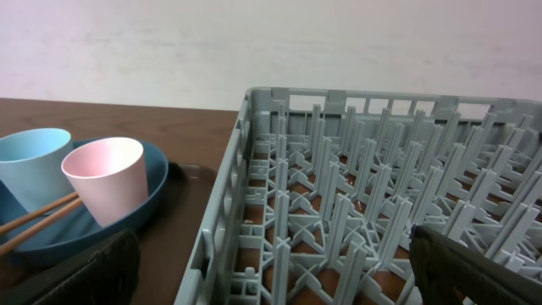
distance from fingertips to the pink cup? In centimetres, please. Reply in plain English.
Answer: The pink cup sits 28.5 centimeters from the gripper's fingertips.
